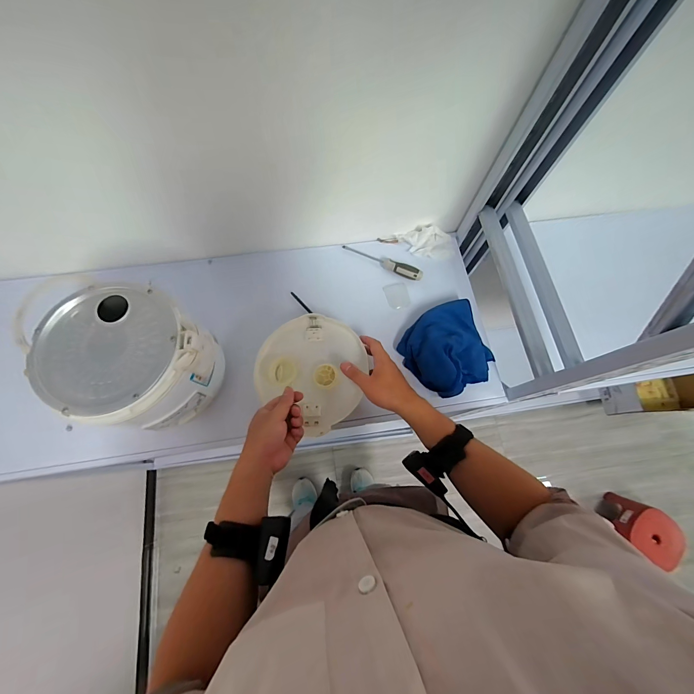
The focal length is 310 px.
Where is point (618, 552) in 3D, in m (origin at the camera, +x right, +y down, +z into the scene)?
(0.259, 0.196, 0.294)

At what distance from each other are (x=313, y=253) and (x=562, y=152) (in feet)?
1.639

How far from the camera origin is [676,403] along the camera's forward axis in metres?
1.424

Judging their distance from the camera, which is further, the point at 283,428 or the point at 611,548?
the point at 283,428

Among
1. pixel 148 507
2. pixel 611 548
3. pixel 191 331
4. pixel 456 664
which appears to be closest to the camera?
pixel 456 664

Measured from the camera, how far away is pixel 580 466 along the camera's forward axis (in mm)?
1589

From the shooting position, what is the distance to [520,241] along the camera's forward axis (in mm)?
622

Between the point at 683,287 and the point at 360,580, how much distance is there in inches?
16.41

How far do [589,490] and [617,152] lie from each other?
1.766m

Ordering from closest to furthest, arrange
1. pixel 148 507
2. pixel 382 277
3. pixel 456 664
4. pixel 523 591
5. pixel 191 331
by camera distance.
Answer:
pixel 456 664 → pixel 523 591 → pixel 191 331 → pixel 382 277 → pixel 148 507

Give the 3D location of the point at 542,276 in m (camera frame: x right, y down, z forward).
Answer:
(0.375, -0.135, 0.590)

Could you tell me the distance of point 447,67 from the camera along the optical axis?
0.523m

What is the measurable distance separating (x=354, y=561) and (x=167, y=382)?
0.316 metres

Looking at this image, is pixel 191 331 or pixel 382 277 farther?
pixel 382 277

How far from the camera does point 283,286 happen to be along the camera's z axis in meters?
0.749

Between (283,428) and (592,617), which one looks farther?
(283,428)

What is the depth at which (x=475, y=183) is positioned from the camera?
619 mm

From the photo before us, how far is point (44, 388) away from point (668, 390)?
218.5cm

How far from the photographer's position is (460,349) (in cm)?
59.9

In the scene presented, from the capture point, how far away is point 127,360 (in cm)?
41.5

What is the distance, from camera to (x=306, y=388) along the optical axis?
0.559 meters

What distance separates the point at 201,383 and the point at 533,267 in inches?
25.32

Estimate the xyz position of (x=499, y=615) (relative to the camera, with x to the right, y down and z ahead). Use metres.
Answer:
(0.099, 0.174, 0.200)
